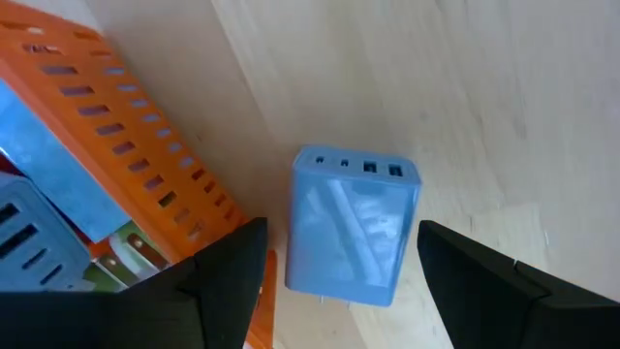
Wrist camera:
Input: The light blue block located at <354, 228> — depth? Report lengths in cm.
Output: 11.4 cm
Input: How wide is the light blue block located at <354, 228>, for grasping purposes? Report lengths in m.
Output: 0.044 m
